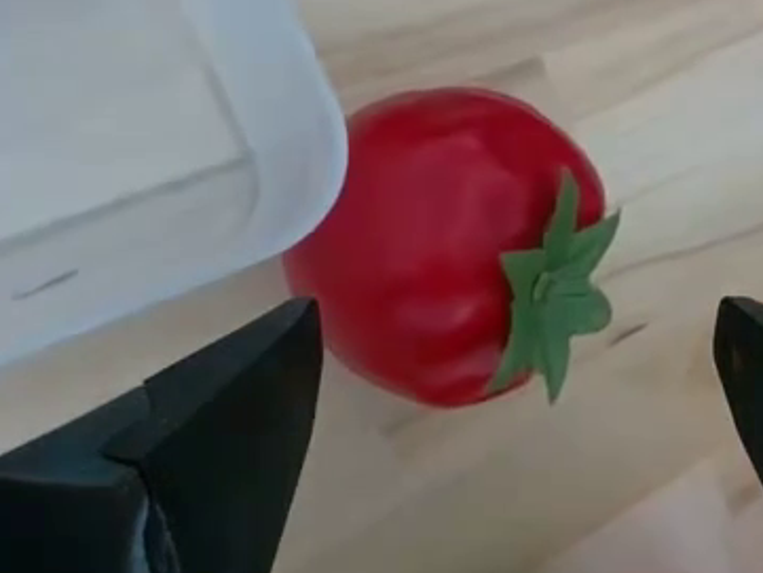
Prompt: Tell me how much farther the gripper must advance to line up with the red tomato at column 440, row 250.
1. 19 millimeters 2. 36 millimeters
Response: 1

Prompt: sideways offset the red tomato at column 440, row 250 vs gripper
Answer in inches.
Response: 0.5 inches left

